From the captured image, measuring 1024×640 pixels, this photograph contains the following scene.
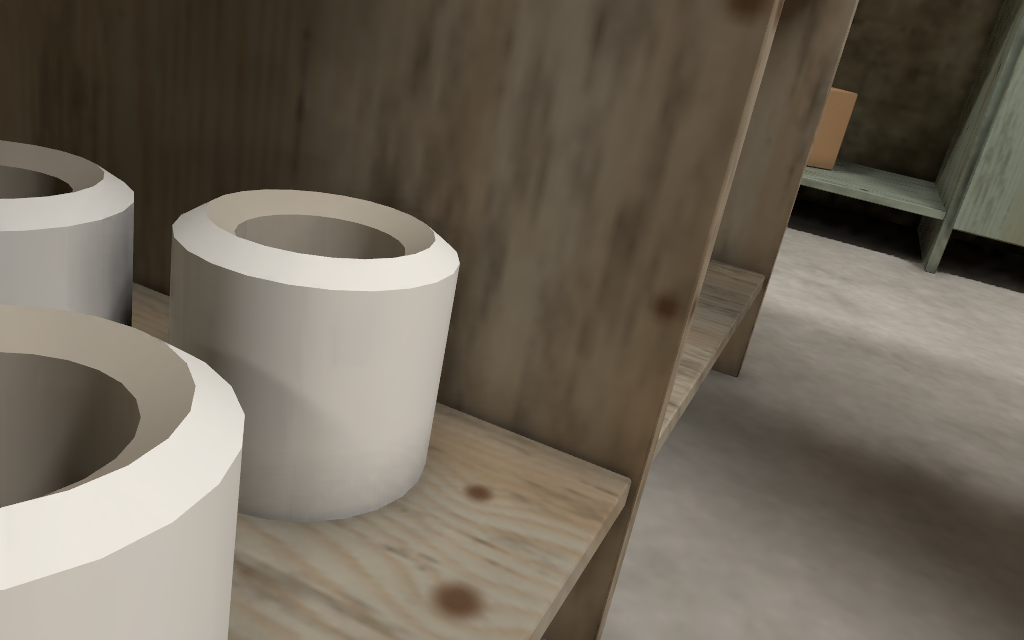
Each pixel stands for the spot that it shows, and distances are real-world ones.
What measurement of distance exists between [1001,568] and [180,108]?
2.577 feet

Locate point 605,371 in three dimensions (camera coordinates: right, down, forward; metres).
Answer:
(0.055, 0.030, 0.475)

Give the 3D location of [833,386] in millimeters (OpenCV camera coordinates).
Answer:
(427, 88, 1078)

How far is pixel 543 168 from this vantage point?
1.502 ft

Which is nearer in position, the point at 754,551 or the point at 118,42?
the point at 118,42

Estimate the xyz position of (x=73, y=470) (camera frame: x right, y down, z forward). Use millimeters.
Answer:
(-143, 49, 265)

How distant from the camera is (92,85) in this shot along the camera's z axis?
1.913ft

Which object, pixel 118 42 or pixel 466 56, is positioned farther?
pixel 118 42

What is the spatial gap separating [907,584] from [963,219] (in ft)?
4.437

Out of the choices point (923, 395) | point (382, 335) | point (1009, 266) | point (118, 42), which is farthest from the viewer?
point (1009, 266)

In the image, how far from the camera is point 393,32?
474mm

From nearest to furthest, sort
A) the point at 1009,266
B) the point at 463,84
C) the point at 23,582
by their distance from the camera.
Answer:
the point at 23,582 → the point at 463,84 → the point at 1009,266

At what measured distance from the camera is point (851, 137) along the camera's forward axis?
2402 mm

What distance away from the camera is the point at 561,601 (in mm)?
393

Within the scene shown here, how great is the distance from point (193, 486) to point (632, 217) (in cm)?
29.9

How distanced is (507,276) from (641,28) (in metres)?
0.157

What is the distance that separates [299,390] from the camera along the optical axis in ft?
1.192

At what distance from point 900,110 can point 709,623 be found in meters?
2.156

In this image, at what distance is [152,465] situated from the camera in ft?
0.645

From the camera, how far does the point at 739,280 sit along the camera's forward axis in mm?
946

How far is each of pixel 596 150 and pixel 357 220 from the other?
0.137 m

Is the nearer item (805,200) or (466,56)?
(466,56)

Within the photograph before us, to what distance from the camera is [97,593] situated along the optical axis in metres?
0.178
